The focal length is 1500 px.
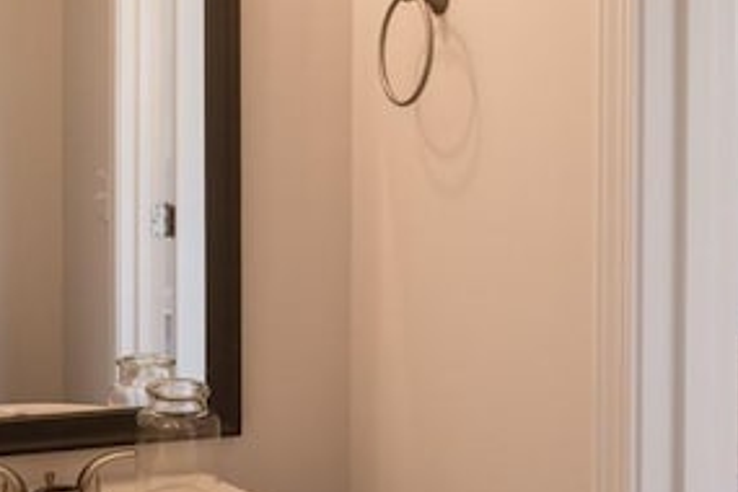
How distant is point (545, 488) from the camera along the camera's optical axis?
1.64 meters

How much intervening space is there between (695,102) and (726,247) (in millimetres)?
146

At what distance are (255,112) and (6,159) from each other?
13.9 inches

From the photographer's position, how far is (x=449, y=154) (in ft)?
6.19

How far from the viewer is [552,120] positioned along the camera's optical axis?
63.1 inches

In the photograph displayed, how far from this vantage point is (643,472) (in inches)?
56.4

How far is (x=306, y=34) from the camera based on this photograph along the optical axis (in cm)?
219

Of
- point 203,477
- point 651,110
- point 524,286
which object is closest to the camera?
point 651,110

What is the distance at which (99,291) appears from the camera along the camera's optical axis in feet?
6.94

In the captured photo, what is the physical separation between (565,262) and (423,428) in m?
0.50

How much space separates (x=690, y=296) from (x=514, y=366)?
0.33 meters

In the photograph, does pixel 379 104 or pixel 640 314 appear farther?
pixel 379 104

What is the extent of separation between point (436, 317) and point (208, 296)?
1.26 feet

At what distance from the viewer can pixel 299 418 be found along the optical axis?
2.23m

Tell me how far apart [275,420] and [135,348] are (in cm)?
24

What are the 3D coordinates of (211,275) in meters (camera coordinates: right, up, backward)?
(-0.23, -0.04, -2.16)

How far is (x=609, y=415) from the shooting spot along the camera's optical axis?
1465mm

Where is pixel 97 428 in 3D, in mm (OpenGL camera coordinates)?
(-383, -258, -2118)

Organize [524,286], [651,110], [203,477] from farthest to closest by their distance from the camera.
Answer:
[203,477]
[524,286]
[651,110]

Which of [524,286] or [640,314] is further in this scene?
[524,286]

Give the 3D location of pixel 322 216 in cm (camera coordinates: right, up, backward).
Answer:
(-7, 4, -222)

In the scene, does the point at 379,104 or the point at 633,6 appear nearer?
the point at 633,6

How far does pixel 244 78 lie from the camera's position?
2.17 m
